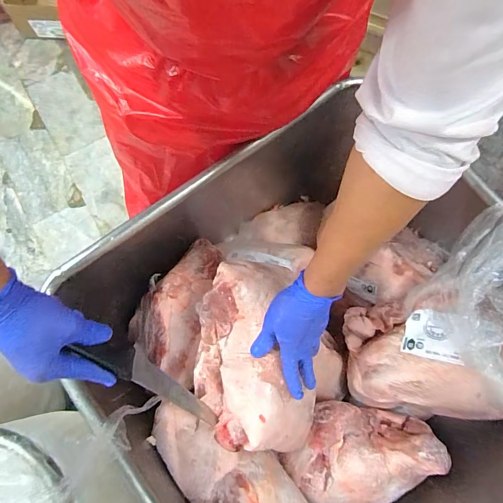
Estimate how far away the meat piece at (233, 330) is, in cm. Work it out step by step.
Endpoints: (257, 263), (252, 451)
True size ≈ 28.9 cm
Size in pixels = √((257 − 252)² + (451 − 263)²) = 188 px
Focal length ≈ 350 px
Depth = focal length × true size ÷ size in pixels = 350 × 28.9 ÷ 188 = 53.8 cm
